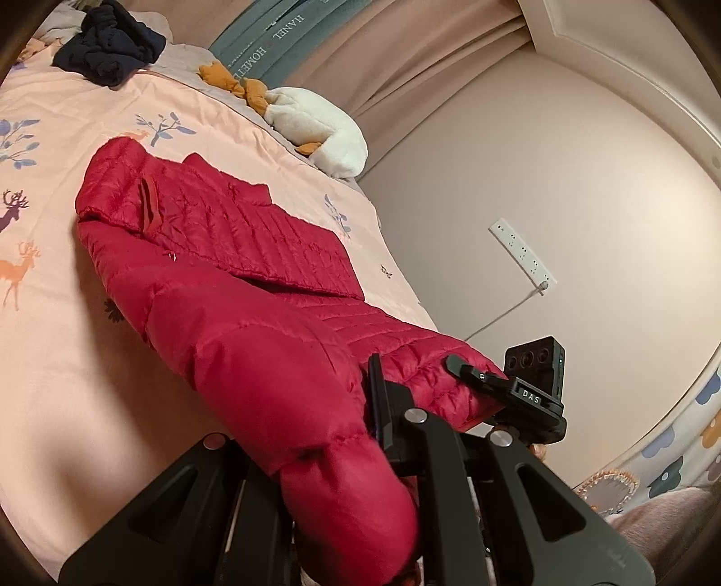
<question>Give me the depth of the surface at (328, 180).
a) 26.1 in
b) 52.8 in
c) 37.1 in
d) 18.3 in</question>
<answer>c) 37.1 in</answer>
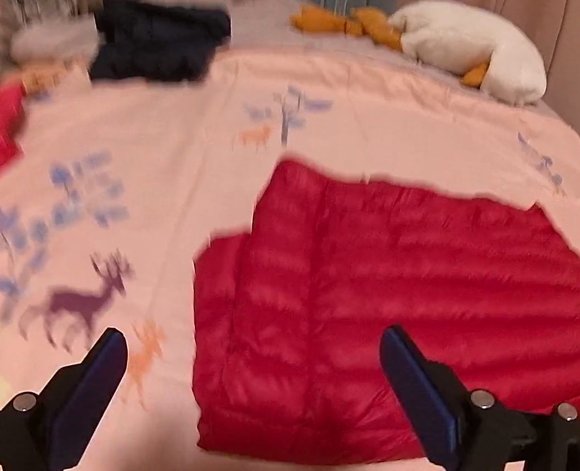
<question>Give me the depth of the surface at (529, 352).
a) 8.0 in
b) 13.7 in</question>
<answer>a) 8.0 in</answer>
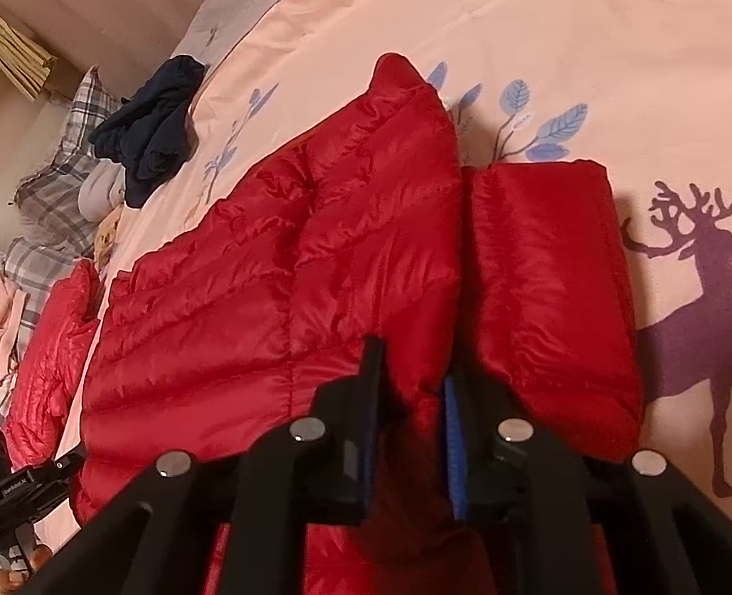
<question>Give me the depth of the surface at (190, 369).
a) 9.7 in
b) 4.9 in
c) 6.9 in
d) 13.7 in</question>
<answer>c) 6.9 in</answer>
